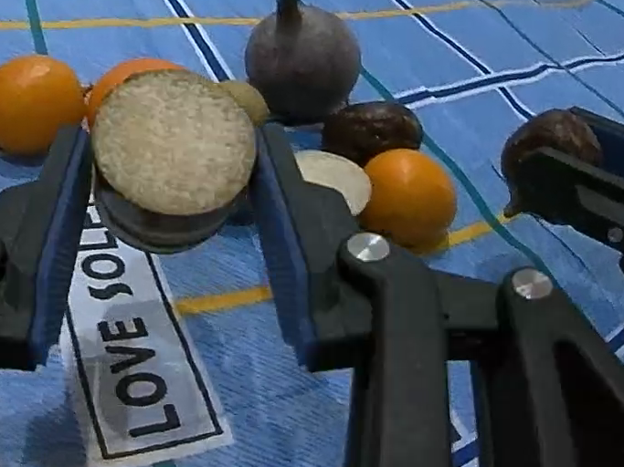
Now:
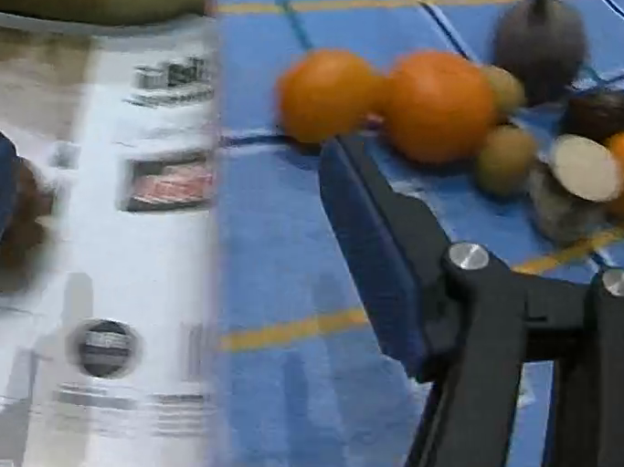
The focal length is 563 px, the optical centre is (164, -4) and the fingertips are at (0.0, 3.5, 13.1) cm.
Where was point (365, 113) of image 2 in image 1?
[76, 121]
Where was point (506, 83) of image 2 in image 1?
[246, 96]
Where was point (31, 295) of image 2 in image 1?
out of view
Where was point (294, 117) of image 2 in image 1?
out of view
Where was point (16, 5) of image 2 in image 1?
out of view
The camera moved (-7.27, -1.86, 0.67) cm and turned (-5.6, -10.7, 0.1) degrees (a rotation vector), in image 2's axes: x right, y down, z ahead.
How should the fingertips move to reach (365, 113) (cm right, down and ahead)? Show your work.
In image 1: (76, 121)
Lens distortion: too large to triangulate
Estimated depth: about 19.8 cm
Right of the camera: about 7.5 cm
Down from the camera: about 4.4 cm
Offset = (right, down, depth) - fingertips = (7.5, 4.4, 19.8) - (0.0, 3.5, 13.1) = (7.5, 0.9, 6.7) cm
Between the fingers? no
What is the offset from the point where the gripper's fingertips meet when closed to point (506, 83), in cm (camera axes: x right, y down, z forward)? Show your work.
In image 1: (246, 96)
Lens distortion: too large to triangulate
Estimated depth: about 20.2 cm
Right of the camera: about 14.3 cm
Down from the camera: about 3.6 cm
Offset = (right, down, depth) - fingertips = (14.3, 3.6, 20.2) - (0.0, 3.5, 13.1) = (14.3, 0.1, 7.1) cm
Between the fingers? no
